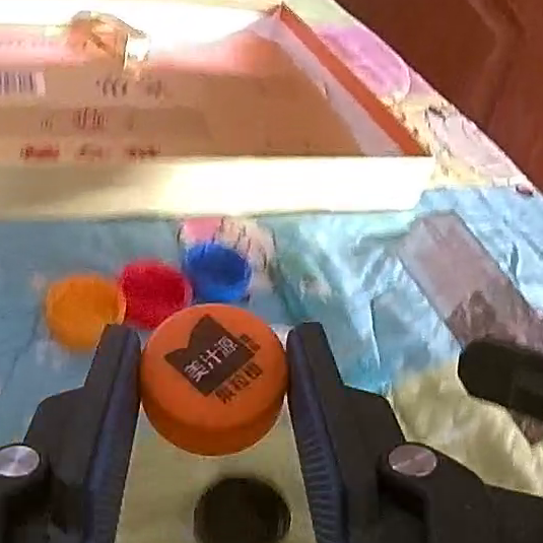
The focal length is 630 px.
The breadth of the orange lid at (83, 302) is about 3 centimeters.
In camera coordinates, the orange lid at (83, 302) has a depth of 23 centimeters.
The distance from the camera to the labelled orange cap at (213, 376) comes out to 12 centimeters.
